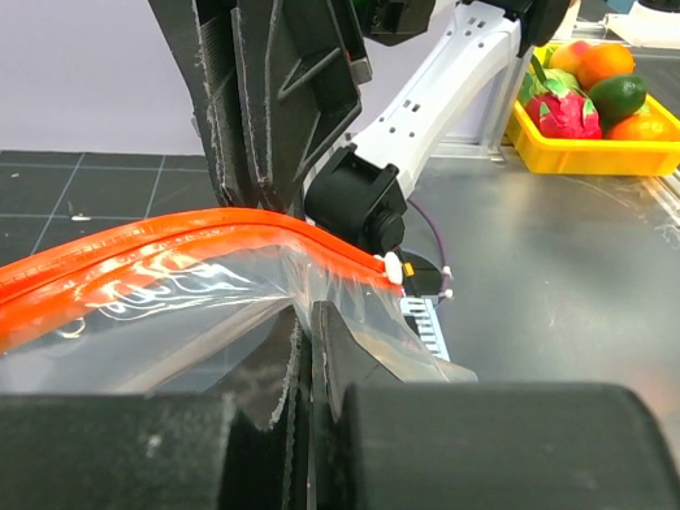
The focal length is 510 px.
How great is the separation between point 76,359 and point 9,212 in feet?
1.951

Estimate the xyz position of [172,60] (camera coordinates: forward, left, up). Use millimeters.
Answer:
(662, 222, 257)

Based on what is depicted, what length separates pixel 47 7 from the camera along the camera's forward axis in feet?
1.979

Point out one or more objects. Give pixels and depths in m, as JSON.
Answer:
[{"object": "zipper", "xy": [102, 266], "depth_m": 0.092}]

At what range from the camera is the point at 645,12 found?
3.879ft

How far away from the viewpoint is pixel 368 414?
1.25 inches

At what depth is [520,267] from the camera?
23.72 inches

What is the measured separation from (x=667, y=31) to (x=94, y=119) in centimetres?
122.2

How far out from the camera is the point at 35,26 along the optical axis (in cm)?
61.6

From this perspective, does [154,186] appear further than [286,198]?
Yes

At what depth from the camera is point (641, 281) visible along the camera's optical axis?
1.997 feet

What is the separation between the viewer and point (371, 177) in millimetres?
448

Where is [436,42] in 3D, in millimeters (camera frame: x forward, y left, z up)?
(692, -130, 289)

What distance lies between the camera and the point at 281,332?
100 millimetres

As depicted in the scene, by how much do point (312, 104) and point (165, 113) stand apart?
59.7 cm

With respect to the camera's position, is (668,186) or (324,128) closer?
(324,128)

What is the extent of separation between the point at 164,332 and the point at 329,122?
0.368 ft

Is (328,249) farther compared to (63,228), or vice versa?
(63,228)
